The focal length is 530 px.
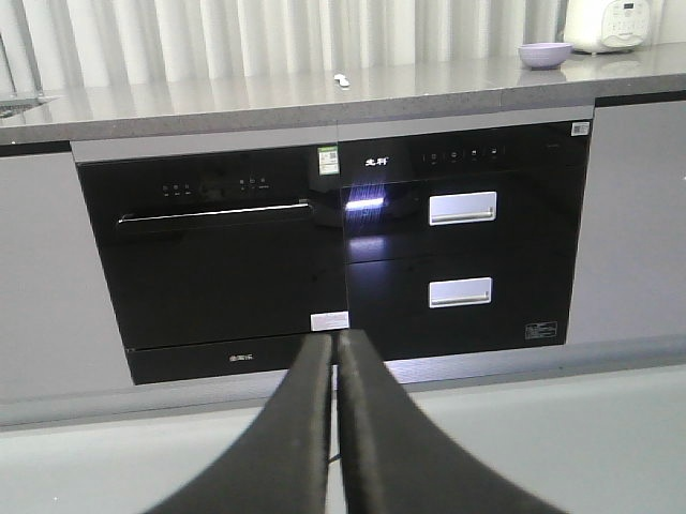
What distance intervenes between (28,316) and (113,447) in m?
0.396

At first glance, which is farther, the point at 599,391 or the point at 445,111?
the point at 599,391

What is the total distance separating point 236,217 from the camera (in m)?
1.239

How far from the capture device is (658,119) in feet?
4.035

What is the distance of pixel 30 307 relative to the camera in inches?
51.75

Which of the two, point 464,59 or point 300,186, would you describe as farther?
point 464,59

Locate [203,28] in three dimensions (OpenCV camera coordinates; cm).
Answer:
(-39.9, -65.6, 169.1)

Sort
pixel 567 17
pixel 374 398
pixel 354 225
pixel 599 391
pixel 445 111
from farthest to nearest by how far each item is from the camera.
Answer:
pixel 567 17, pixel 599 391, pixel 354 225, pixel 445 111, pixel 374 398

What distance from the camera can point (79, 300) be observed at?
1314 millimetres

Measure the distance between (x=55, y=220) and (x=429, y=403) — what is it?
1053mm

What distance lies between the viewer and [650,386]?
4.798ft

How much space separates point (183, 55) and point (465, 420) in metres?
1.398

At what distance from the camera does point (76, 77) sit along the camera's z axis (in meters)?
1.757

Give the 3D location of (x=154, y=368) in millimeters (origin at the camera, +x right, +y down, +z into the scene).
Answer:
(-461, 352, 1416)

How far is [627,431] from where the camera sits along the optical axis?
4.330 feet

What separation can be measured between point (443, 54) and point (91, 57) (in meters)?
1.130

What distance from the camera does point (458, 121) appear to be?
1206 millimetres
